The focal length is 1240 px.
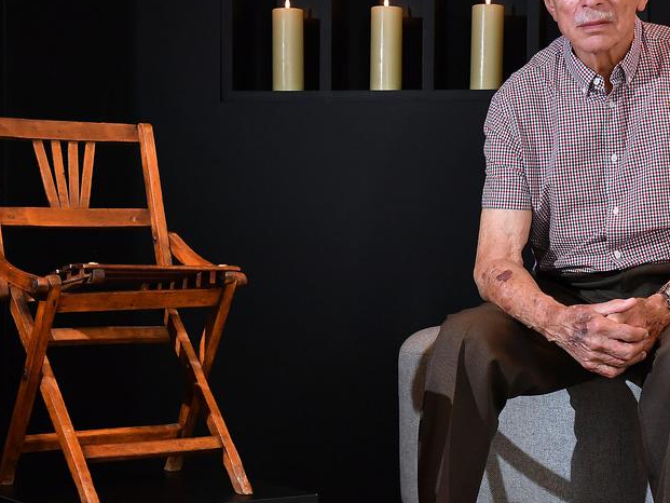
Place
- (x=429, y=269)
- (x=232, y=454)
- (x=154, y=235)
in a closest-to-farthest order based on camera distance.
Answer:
(x=232, y=454) → (x=154, y=235) → (x=429, y=269)

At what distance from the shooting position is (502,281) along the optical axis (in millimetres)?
2223

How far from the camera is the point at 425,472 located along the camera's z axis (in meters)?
2.07

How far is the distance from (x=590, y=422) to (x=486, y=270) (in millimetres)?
334

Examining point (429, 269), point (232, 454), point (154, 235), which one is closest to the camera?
point (232, 454)

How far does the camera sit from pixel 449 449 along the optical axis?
2040mm

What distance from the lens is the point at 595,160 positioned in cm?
231

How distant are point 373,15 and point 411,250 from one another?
1.87ft

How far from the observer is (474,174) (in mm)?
2955

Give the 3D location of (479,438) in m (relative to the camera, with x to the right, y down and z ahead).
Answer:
(0.24, 0.31, 2.07)

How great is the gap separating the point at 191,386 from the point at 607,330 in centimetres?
68

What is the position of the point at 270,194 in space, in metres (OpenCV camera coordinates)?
(-0.16, -0.14, 3.04)

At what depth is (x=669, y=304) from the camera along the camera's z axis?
208 cm

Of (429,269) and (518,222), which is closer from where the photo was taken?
(518,222)

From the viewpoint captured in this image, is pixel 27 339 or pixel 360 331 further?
pixel 360 331

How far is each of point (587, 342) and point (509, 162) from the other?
0.47 m

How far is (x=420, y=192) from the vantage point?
2979 millimetres

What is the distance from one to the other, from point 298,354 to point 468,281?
0.45 m

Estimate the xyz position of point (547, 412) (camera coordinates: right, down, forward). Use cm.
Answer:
(39, 30, 227)

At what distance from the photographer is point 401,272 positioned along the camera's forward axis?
2.99 metres

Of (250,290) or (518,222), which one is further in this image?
(250,290)

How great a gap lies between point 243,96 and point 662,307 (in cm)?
133

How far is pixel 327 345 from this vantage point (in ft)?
9.91
